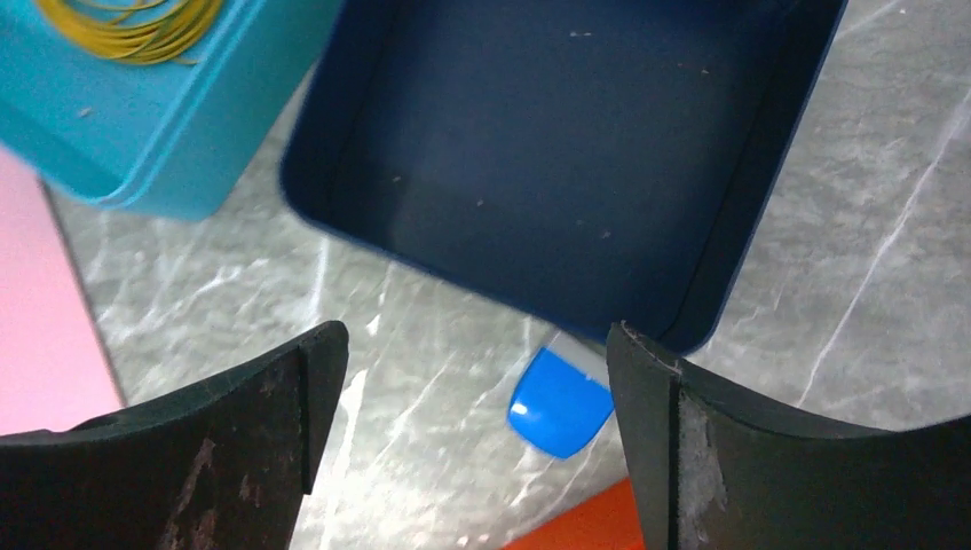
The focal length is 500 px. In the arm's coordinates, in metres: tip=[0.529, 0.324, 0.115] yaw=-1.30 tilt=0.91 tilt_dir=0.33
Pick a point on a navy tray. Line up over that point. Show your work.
Navy tray: at (541, 142)
Spot straight below the gripper: (498, 318)
Offset right in the image ≈ 0.021 m
Offset up in the image ≈ 0.087 m
Image right, in the arm's axes = (cos(yaw), sin(yaw)) = (cos(-1.30), sin(-1.30)) = (0.267, -0.964)
Image up, in the arm's axes = (-sin(yaw), cos(yaw)) = (0.964, 0.267)
Move = offset right · image right + offset up · image up = 0.021 · (0.267, -0.964) + 0.087 · (0.964, 0.267) = (0.089, 0.003) m
New position = tip + move = (0.529, 0.324) + (0.089, 0.003) = (0.618, 0.327) m
Distance to move = √(0.089² + 0.003²) = 0.089 m
Lined up before moving (within 0.02 m)? 0.089 ≥ 0.02, so no
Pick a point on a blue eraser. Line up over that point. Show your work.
Blue eraser: at (561, 406)
Spot straight below the gripper: (498, 318)
Offset right in the image ≈ 0.030 m
Offset up in the image ≈ -0.038 m
Image right, in the arm's axes = (cos(yaw), sin(yaw)) = (cos(-1.30), sin(-1.30)) = (0.267, -0.964)
Image up, in the arm's axes = (-sin(yaw), cos(yaw)) = (0.964, 0.267)
Move = offset right · image right + offset up · image up = 0.030 · (0.267, -0.964) + (-0.038) · (0.964, 0.267) = (-0.029, -0.039) m
New position = tip + move = (0.529, 0.324) + (-0.029, -0.039) = (0.500, 0.285) m
Distance to move = √((-0.029)² + (-0.039)²) = 0.049 m
Lined up before moving (within 0.02 m)? 0.049 ≥ 0.02, so no
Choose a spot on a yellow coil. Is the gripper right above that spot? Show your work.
Yellow coil: at (150, 42)
Spot straight below the gripper: (498, 318)
Offset right in the image ≈ -0.175 m
Offset up in the image ≈ 0.138 m
Image right, in the arm's axes = (cos(yaw), sin(yaw)) = (cos(-1.30), sin(-1.30)) = (0.267, -0.964)
Image up, in the arm's axes = (-sin(yaw), cos(yaw)) = (0.964, 0.267)
Move = offset right · image right + offset up · image up = -0.175 · (0.267, -0.964) + 0.138 · (0.964, 0.267) = (0.086, 0.206) m
New position = tip + move = (0.529, 0.324) + (0.086, 0.206) = (0.615, 0.530) m
Distance to move = √(0.086² + 0.206²) = 0.223 m
Lined up (within 0.02 m)? 0.223 ≥ 0.02, so no
